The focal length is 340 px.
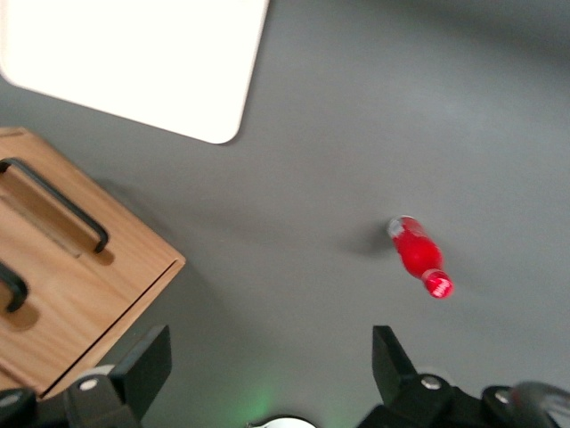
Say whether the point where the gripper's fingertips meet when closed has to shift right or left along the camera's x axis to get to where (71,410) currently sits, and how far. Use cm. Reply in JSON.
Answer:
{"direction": "left", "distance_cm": 4.7}

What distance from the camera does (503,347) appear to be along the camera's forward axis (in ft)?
2.033

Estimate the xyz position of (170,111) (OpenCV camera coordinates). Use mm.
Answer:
(-185, -160, 533)

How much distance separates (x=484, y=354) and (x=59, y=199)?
74.3 cm

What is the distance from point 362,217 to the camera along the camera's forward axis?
564mm

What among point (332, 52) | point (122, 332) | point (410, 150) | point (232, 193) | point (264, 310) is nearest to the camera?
point (122, 332)

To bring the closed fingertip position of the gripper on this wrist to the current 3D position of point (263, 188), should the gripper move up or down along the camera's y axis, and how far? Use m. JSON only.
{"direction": "up", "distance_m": 0.095}

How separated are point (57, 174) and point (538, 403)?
2.049 feet

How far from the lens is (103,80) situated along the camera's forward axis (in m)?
0.526

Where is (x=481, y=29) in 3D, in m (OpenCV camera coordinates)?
(0.266, -0.255, 0.470)

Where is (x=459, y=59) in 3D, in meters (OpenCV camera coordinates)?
(0.241, -0.220, 0.483)

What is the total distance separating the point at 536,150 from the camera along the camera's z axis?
512 mm

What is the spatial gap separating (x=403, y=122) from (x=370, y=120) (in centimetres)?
5.1

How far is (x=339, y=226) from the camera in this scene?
0.573 meters

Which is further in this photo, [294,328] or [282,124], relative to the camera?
[294,328]

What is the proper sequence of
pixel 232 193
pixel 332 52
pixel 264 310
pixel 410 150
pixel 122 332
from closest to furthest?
pixel 122 332
pixel 332 52
pixel 410 150
pixel 232 193
pixel 264 310

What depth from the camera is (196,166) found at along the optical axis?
55.9 centimetres

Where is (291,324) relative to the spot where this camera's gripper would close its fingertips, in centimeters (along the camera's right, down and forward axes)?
(1.4, 15.1, 48.2)

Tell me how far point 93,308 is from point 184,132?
11.21 inches

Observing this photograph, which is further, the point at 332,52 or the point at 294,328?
the point at 294,328

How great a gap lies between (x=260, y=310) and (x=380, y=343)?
0.530 m

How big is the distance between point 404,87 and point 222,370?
610 millimetres

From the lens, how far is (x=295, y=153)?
0.541 m

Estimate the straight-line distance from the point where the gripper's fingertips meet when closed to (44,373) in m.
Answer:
0.281

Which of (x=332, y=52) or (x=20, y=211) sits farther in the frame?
(x=332, y=52)

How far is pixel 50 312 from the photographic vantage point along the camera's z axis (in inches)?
14.11

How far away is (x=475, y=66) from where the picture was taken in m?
0.485
